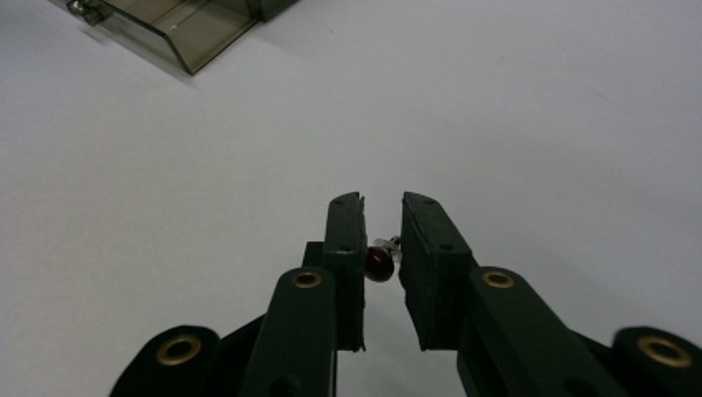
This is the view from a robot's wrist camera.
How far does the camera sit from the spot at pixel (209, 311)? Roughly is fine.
The distance between the lens and the spot at pixel (209, 311) is 151 mm.

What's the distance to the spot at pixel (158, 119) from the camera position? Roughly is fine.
Relative to the camera, the spot at pixel (158, 119) sits at a depth of 219 mm.

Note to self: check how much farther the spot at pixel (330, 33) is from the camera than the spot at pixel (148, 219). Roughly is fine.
From the viewpoint, the spot at pixel (330, 33) is farther than the spot at pixel (148, 219) by approximately 70 mm.

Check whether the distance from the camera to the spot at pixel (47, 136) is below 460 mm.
yep

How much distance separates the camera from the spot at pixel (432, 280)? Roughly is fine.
The camera sees the spot at pixel (432, 280) at a depth of 73 mm.

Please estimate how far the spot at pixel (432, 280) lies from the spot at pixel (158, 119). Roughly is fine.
distance from the spot at pixel (432, 280) to the spot at pixel (158, 119) is roughly 209 mm

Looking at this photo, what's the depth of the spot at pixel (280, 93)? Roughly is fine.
The depth at the spot at pixel (280, 93) is 222 mm.

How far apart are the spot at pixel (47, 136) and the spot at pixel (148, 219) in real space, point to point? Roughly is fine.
Straight-line distance, the spot at pixel (47, 136) to the spot at pixel (148, 219): 107 mm.

